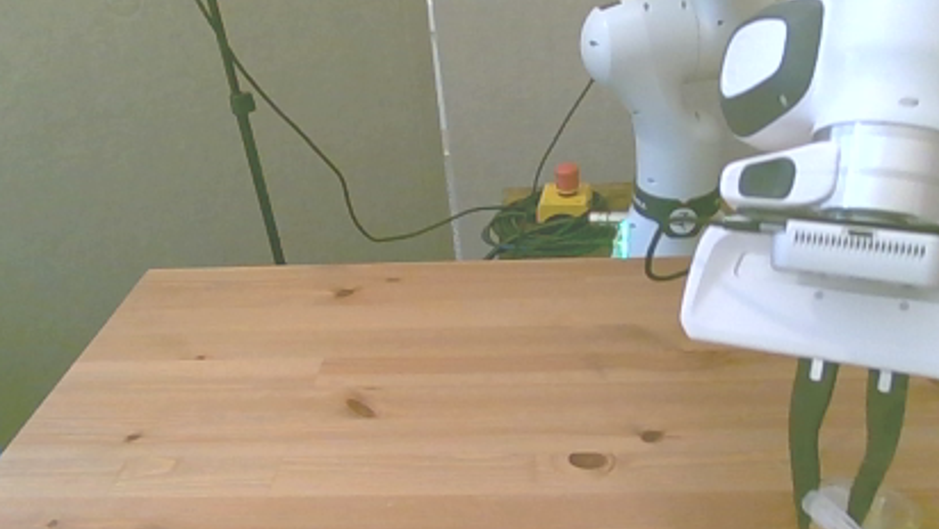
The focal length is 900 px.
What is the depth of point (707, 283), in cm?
52.3
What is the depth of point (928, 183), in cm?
45.9
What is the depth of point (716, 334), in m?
0.520
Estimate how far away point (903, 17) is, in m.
0.461
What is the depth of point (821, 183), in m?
0.478
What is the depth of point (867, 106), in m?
0.469
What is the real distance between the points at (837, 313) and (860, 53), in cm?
13.8
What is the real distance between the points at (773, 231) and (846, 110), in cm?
7.4
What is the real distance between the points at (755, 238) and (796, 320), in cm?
5.2
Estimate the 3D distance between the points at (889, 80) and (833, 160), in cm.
4.8
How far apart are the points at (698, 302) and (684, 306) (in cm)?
0.8
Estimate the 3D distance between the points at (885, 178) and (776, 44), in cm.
11.4
